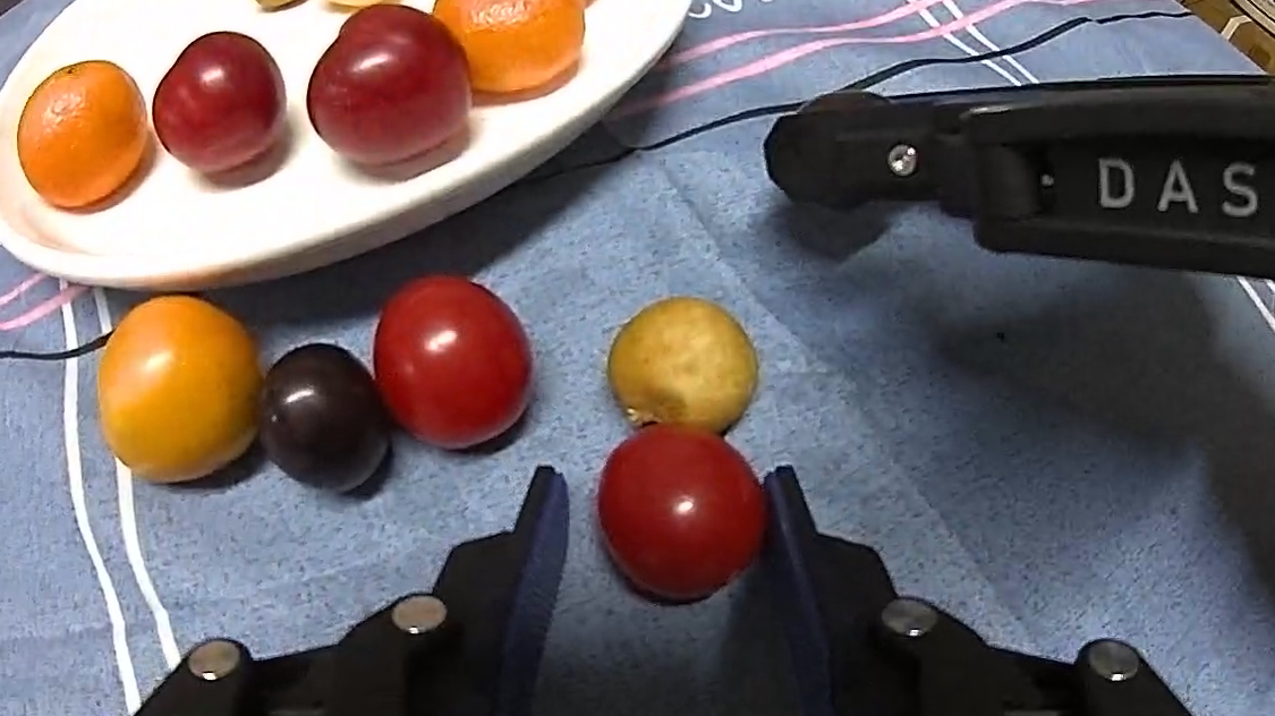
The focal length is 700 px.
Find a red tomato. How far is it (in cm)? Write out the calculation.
Position in the image: (449, 351)
Edge pixels: (418, 279), (485, 442)
Size in the image = √((485 − 418)² + (442 − 279)²) = 176 px
Real size ≈ 3.2 cm
Depth = focal length × real size ÷ size in the image = 700 × 3.2 ÷ 176 = 12.7 cm
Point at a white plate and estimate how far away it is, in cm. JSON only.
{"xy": [179, 229], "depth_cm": 15.4}
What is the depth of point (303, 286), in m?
0.15
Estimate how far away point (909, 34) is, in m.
0.23
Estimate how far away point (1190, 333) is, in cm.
15.9
